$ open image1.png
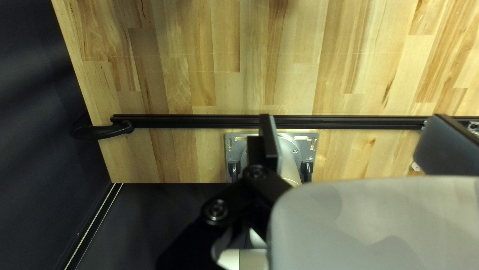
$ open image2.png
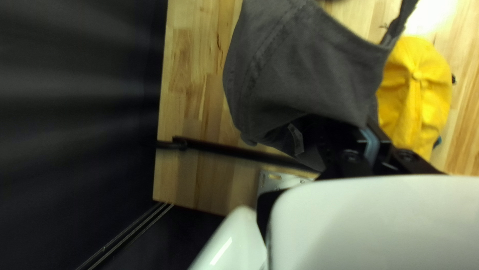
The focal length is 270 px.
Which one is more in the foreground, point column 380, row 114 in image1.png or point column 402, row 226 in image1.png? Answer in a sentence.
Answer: The nearer one is point column 402, row 226 in image1.png.
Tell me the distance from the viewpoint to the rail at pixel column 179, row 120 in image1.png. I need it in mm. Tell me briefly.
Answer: Roughly 506 mm from the viewpoint.
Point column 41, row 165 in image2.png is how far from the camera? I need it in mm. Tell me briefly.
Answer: 482 mm.
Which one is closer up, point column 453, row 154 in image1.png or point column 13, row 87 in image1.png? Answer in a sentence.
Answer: The closer one is point column 453, row 154 in image1.png.
